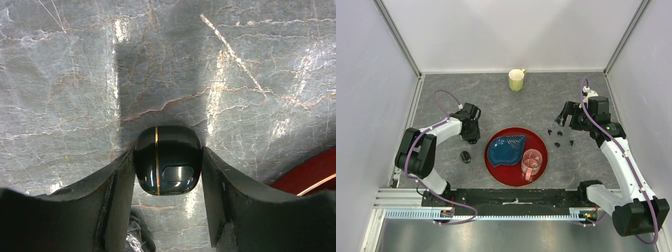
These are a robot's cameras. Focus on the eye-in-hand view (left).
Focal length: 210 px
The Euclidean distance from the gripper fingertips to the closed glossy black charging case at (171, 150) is 2.4 cm.
